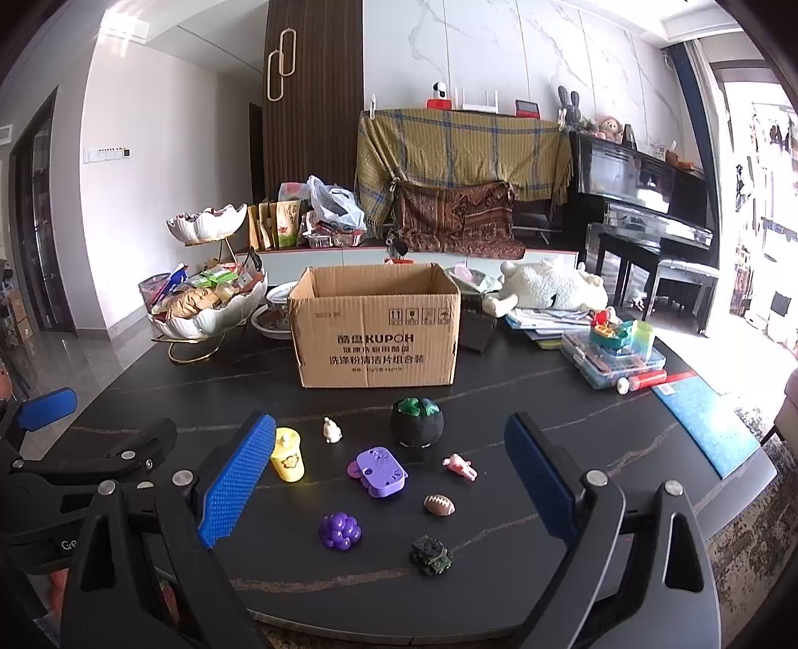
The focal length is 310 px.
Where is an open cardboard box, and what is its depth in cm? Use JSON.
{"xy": [377, 332], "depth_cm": 41.4}
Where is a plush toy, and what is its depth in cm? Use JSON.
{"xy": [549, 287], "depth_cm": 59.4}
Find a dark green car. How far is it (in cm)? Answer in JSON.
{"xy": [432, 555], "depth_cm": 19.9}
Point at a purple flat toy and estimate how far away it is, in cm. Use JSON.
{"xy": [380, 472], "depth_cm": 29.1}
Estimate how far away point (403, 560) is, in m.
0.220
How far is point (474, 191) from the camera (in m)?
1.562
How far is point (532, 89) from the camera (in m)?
1.372
